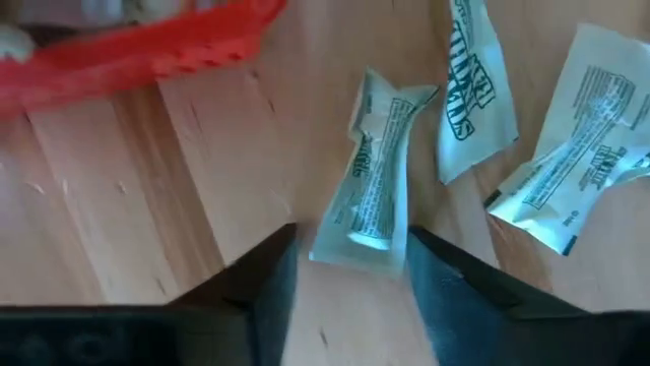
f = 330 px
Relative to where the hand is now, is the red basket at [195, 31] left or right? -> left
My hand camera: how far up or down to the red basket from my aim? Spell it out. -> up six centimetres
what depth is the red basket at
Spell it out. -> seven centimetres
